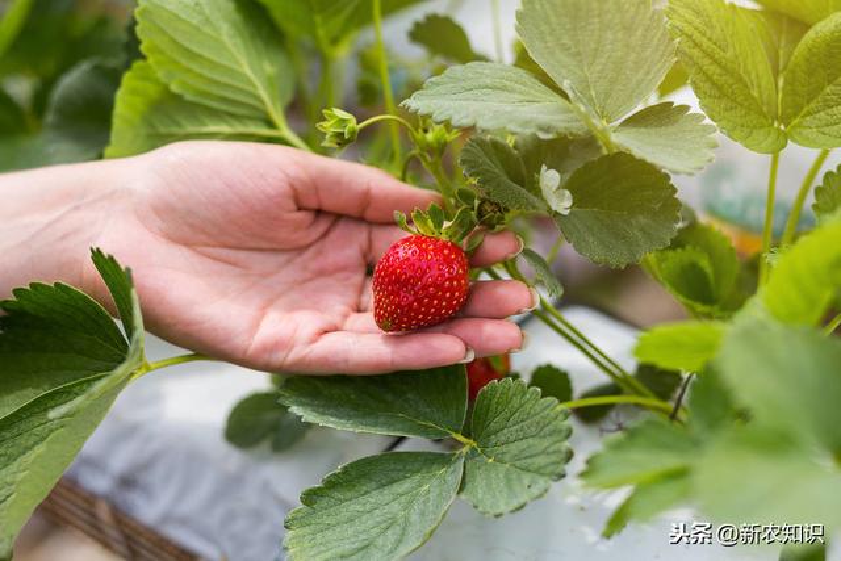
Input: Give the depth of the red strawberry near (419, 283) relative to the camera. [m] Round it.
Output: 0.44
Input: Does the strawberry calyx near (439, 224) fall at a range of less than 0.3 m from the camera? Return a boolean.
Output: false
